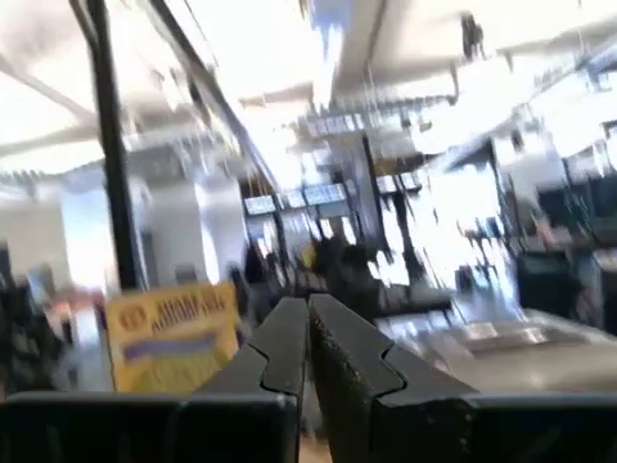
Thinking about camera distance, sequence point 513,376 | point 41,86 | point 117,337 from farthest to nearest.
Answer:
point 41,86
point 117,337
point 513,376

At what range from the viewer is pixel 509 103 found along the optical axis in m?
5.147

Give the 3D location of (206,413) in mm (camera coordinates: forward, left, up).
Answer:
(33, 8, -15)

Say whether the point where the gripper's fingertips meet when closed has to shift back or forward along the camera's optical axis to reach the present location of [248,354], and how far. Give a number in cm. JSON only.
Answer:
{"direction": "back", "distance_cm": 4.0}

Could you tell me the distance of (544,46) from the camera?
448.1 centimetres

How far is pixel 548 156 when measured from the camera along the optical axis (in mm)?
5065

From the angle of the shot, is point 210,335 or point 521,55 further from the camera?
point 521,55

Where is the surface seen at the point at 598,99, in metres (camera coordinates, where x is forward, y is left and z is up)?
(4.936, -3.206, 1.466)

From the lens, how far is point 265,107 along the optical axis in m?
4.723

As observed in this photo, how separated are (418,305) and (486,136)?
4.795m

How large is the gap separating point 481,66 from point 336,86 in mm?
1536

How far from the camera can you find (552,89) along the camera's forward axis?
15.525ft

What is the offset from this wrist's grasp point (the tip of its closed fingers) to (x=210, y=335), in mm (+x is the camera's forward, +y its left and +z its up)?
(549, 160, -147)

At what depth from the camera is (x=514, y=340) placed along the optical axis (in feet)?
1.854

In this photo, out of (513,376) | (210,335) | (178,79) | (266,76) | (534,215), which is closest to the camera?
(513,376)

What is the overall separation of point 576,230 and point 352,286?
500.0 centimetres

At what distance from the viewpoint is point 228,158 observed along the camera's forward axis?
5.390 meters

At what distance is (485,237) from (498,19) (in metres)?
2.370

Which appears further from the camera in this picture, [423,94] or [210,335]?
[423,94]

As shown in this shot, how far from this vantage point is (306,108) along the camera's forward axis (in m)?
4.866

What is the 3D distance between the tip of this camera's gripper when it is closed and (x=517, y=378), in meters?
0.477

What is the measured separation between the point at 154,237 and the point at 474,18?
414.1 centimetres

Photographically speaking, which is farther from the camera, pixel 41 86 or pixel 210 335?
pixel 41 86

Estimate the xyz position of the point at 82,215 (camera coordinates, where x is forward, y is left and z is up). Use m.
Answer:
(4.397, 2.498, 0.179)

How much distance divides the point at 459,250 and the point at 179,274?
3.479m

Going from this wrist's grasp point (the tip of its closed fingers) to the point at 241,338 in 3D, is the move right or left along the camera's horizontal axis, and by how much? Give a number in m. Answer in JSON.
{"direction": "left", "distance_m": 0.115}

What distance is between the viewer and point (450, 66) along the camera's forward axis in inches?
182.88
